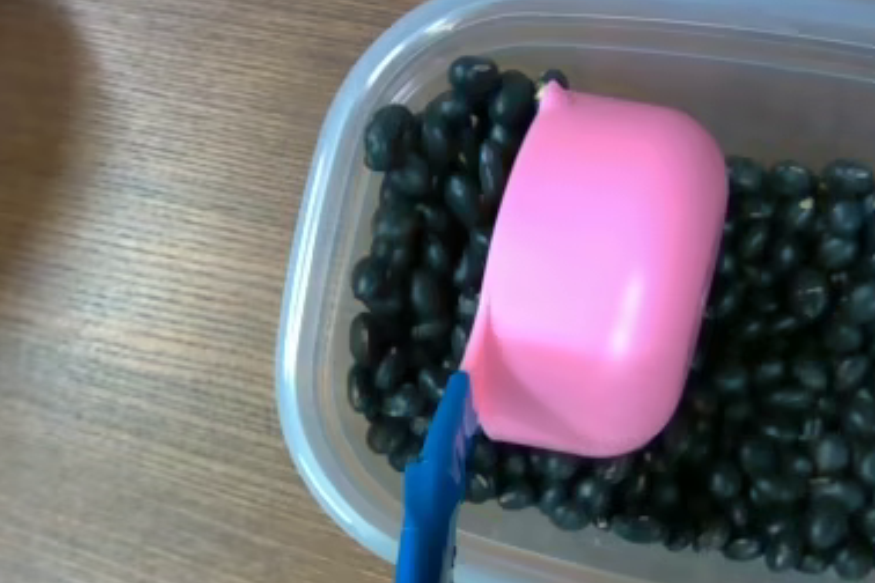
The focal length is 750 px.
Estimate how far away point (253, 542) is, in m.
0.22
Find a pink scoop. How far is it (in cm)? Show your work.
Pixel: (605, 241)
Opposite edges: (556, 449), (638, 102)
Apparent size = √((638 − 556)² + (449 − 102)²) = 357 px
Actual size ≈ 6.7 cm
Depth = focal length × actual size ÷ apparent size = 750 × 6.7 ÷ 357 = 14.1 cm
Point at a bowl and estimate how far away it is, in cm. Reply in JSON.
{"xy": [776, 49], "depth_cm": 14.2}
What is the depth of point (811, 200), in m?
0.17
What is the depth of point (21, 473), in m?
0.23
